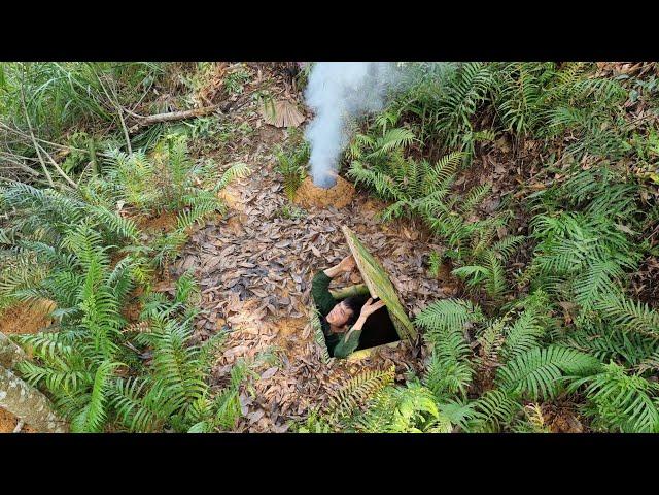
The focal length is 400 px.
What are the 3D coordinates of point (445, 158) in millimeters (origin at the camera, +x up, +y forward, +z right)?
(1041, 4648, 1353)

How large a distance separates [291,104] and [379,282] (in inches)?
127

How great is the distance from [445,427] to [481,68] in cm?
397

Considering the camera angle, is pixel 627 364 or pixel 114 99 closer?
pixel 627 364

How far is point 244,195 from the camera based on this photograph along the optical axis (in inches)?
202

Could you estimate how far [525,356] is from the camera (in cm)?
326

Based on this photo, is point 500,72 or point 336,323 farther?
point 500,72

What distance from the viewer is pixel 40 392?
3045 millimetres

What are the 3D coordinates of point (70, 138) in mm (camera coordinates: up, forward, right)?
(1608, 5891, -3834)

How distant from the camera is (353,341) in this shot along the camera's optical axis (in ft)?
12.3

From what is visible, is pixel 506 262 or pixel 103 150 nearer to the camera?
pixel 506 262

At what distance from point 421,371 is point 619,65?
146 inches

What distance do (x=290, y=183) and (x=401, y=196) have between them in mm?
1380

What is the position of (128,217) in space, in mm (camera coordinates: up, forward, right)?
(362, 4746, -2401)

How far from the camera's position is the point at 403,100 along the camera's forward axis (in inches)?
201

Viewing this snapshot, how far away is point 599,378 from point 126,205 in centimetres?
512

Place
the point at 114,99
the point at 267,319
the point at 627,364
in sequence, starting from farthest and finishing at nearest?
the point at 114,99 > the point at 267,319 > the point at 627,364

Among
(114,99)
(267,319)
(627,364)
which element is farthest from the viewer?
(114,99)

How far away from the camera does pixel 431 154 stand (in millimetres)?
5102

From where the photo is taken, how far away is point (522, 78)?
14.5ft

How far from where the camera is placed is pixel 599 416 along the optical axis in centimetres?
299

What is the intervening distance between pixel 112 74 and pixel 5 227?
2.53m

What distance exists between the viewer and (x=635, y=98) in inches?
152
